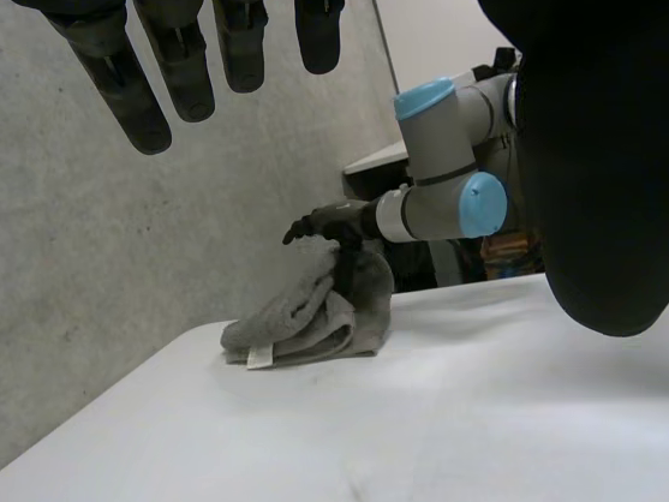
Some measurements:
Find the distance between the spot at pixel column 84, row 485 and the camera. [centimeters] about 48.9 centimeters
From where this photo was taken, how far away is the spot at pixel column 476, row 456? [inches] about 14.2 inches
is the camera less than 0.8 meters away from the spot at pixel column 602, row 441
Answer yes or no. yes
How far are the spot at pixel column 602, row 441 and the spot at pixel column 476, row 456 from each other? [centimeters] about 9.0 centimeters
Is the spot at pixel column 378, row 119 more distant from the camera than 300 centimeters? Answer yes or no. no
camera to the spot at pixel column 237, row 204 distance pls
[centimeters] about 114.3 centimeters
